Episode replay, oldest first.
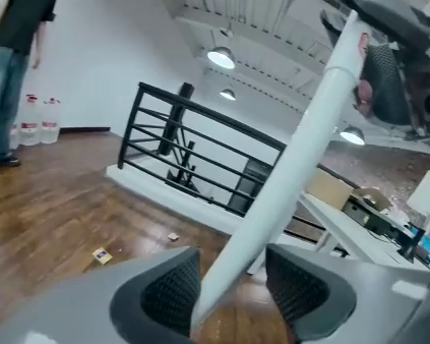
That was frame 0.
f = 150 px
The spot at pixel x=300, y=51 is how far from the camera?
About 2.25 m
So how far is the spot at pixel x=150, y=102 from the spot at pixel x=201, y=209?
About 3.33 m
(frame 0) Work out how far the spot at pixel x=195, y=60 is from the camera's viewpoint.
About 4.42 m
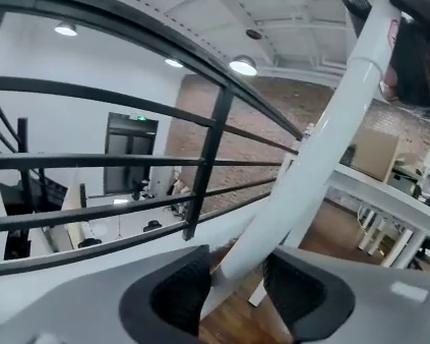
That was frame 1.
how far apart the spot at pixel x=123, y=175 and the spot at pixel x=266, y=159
About 5.25 m
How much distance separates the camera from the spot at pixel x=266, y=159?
About 3.75 m
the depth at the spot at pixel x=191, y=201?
About 0.77 m
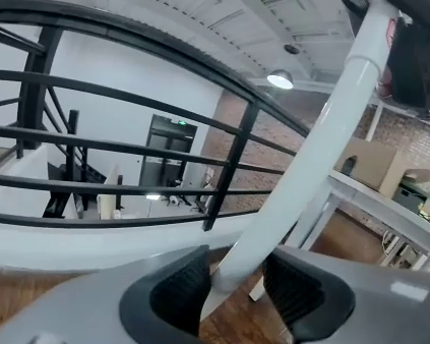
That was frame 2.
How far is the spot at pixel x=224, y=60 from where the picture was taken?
About 5.00 m
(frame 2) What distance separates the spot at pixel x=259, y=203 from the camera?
About 4.26 m
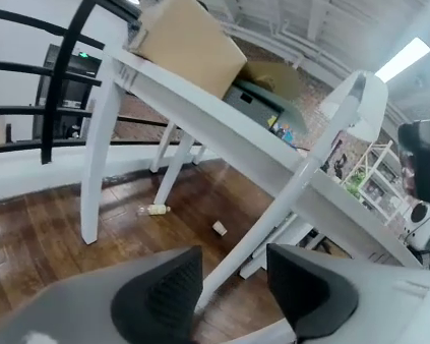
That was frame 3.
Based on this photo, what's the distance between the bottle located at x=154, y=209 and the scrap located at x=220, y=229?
About 0.49 m
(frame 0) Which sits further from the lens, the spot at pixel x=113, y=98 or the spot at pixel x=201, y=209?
The spot at pixel x=113, y=98
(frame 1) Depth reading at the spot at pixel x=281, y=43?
About 2.65 m
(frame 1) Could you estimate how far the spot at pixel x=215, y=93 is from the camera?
About 4.73 m
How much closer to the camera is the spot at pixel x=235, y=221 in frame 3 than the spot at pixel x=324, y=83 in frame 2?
1.39 m
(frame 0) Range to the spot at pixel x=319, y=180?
About 0.67 m
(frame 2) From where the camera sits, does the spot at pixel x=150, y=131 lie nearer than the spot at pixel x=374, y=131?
No
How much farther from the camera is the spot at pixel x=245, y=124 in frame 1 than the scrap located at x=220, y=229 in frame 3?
2.94 m
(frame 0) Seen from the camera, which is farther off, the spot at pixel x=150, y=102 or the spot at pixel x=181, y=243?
The spot at pixel x=150, y=102
